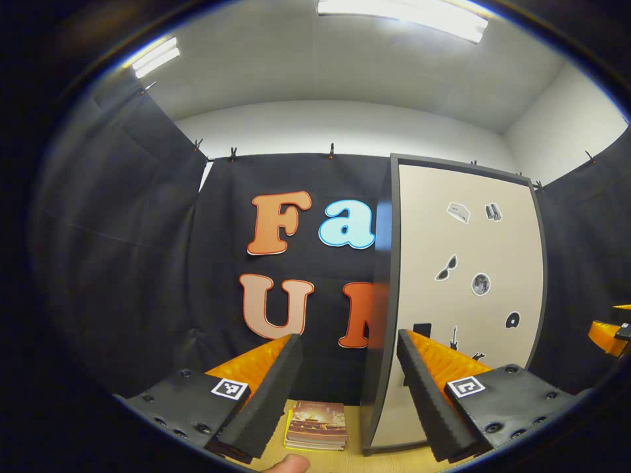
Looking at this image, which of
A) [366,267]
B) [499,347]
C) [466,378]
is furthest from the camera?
[366,267]

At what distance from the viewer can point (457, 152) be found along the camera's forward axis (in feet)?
4.747

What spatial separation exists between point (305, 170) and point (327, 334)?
2.756ft

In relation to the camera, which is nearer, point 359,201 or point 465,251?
point 465,251

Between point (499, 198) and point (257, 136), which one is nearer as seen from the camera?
point (499, 198)

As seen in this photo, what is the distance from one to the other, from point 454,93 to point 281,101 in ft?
5.921

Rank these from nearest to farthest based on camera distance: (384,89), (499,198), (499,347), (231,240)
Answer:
(499,347)
(499,198)
(231,240)
(384,89)

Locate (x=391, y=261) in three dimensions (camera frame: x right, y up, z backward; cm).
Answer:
(13.1, -5.0, -34.5)

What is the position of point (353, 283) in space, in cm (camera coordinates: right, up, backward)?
(13.7, -19.6, -73.9)

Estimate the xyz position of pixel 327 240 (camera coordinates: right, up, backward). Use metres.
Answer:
(0.048, -0.019, -0.834)

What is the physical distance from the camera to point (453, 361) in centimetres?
7.7

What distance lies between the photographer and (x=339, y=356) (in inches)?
26.65

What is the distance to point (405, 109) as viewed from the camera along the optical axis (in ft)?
5.335

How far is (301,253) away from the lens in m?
0.830

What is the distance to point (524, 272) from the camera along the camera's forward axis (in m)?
0.254

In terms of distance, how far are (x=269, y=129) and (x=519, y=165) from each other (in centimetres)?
254.2

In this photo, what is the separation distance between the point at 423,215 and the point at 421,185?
7.6 cm

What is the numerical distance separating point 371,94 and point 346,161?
1.383 m

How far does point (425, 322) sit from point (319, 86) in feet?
7.512

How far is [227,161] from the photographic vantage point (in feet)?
3.387

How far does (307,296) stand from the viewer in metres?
0.768

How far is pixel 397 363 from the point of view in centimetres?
28.7

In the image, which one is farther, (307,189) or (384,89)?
(384,89)
